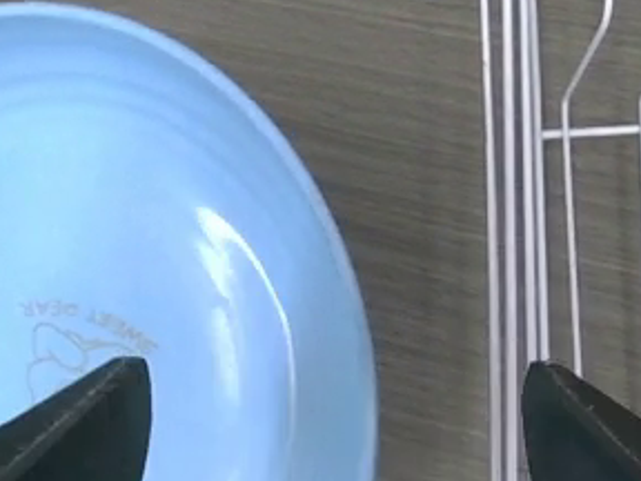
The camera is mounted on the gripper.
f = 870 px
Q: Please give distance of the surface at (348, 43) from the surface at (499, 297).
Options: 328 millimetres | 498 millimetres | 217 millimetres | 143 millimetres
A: 143 millimetres
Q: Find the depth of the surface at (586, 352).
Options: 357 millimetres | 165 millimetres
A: 357 millimetres
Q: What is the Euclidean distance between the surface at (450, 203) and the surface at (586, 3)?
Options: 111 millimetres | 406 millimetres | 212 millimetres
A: 111 millimetres
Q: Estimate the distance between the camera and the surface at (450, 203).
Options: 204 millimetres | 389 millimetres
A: 389 millimetres
